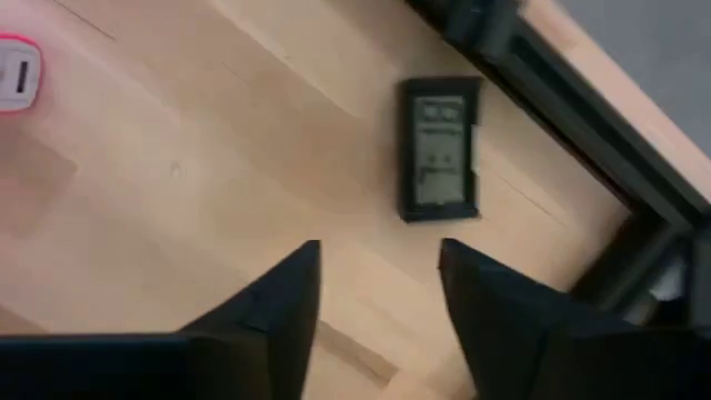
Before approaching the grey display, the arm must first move 1 inch right and 0 inches up.
